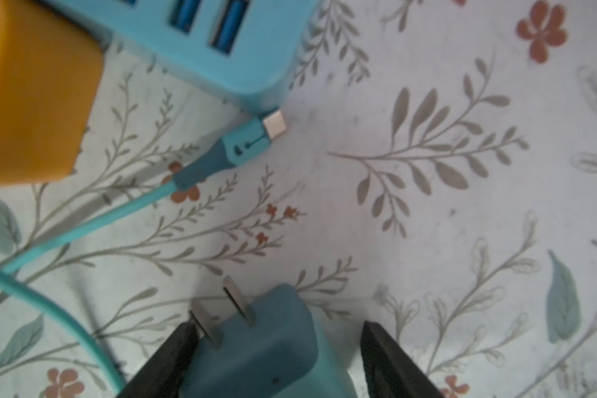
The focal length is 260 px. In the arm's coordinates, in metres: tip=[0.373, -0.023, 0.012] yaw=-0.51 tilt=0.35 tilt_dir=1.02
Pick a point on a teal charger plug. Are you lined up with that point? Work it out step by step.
Teal charger plug: pixel (266, 369)
Going straight down, the gripper lands at: (281, 339)
Offset right in the picture ≈ -0.004 m
Offset up in the picture ≈ 0.008 m, after correcting for the viewing angle (in raw pixels, the point is below the landing spot)
Picture right, in the arm's axes = (cos(yaw), sin(yaw)) = (cos(-0.51), sin(-0.51)) = (0.873, -0.488)
Picture up, in the arm's axes = (-sin(yaw), cos(yaw)) = (0.488, 0.873)
Move = offset right × picture right + offset up × picture up = -0.004 × (0.873, -0.488) + 0.008 × (0.488, 0.873) = (0.000, 0.009) m
New position = tip + move = (0.373, -0.023) + (0.000, 0.009) = (0.373, -0.014) m
Length of the move = √(0.000² + 0.009²) = 0.009 m
Lined up (within 0.02 m)? 0.009 < 0.02, so yes
